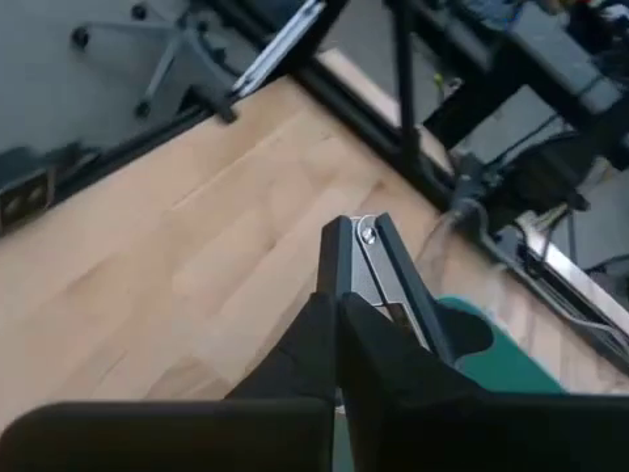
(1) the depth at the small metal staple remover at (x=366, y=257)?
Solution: About 13.1 cm
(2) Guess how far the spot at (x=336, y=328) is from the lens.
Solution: About 8.4 cm
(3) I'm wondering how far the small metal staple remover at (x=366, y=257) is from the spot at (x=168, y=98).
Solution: About 182.7 cm
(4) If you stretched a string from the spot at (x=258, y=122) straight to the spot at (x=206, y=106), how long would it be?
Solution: About 6.8 cm
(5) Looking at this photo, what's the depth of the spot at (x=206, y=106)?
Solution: About 48.4 cm
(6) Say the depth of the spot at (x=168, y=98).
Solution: About 174.5 cm
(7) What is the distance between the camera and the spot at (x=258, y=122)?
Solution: About 52.1 cm
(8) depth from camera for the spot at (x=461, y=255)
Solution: About 60.3 cm
